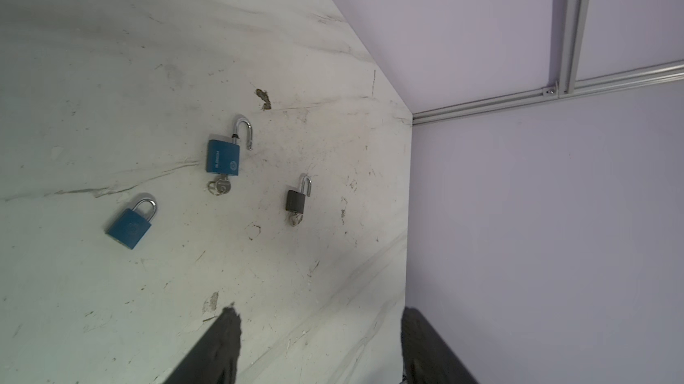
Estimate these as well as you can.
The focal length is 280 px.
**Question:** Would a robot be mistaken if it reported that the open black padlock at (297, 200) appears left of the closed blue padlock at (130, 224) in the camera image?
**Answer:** Yes

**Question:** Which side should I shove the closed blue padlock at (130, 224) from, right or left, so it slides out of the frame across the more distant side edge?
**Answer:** Left

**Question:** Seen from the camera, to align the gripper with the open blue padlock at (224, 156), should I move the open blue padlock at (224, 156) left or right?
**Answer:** Right

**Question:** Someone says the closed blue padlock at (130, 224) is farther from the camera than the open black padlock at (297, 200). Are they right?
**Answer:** No

